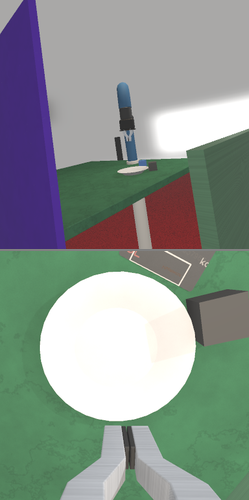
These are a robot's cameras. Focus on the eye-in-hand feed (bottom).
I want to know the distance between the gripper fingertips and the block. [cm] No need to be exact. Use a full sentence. The distance separating the block from the fingertips is 16 cm.
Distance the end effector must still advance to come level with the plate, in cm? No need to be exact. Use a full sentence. In the pointing direction, the distance still to close between the jaws and the plate is 17 cm.
